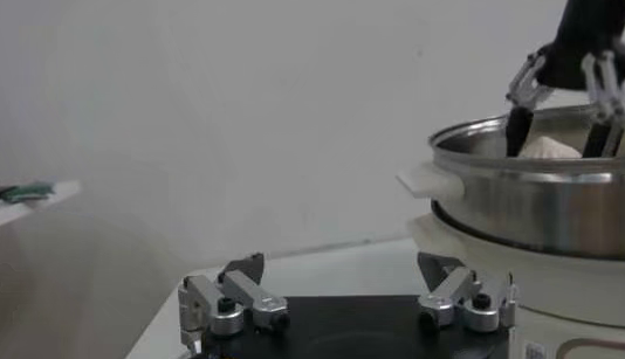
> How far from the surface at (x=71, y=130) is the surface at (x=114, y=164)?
The straight-line distance between the surface at (x=114, y=164) and the surface at (x=71, y=130) is 0.093 m.
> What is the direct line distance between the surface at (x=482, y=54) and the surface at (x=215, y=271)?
The real-world distance between the surface at (x=482, y=54) and the surface at (x=215, y=271) is approximately 0.604 m.
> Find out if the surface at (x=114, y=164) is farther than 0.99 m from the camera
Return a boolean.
False
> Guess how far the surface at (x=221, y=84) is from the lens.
The camera is separated from the surface at (x=221, y=84) by 0.665 m.
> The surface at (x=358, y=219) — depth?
The range from the camera to the surface at (x=358, y=219) is 0.715 m.
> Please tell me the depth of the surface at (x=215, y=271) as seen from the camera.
The surface at (x=215, y=271) lies at roughly 0.708 m from the camera.
